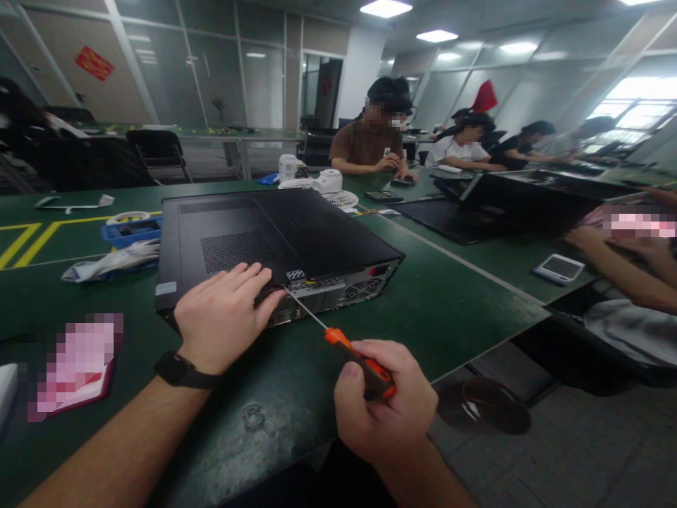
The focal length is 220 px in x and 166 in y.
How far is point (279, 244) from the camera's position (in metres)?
0.364

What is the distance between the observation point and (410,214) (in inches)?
35.74

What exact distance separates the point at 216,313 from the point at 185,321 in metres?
0.036

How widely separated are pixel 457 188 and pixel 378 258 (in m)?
1.039

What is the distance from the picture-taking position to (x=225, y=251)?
0.328m

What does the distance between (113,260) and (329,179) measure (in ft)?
2.283

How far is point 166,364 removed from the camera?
0.185 metres

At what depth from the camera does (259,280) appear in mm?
261

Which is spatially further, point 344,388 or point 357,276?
point 357,276

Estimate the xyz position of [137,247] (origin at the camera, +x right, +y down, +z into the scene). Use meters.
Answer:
(-0.471, -0.021, 0.467)

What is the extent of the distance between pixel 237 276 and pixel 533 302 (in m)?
0.632

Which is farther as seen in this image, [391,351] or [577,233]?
[577,233]

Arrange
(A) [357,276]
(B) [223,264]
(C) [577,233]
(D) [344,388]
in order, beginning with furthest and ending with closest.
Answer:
(C) [577,233]
(A) [357,276]
(B) [223,264]
(D) [344,388]

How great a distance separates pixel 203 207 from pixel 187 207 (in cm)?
3.3

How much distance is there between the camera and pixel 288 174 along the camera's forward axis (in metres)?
1.026

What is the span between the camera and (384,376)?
0.610 feet

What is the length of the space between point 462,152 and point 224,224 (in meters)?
2.207

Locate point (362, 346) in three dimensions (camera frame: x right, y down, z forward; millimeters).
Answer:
(20, 106, 196)

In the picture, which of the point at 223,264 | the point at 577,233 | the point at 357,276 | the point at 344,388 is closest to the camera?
the point at 344,388

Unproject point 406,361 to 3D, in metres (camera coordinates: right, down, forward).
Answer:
(0.051, 0.110, 0.181)

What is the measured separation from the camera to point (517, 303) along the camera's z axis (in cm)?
54.4

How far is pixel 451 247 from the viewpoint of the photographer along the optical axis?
72.2 cm
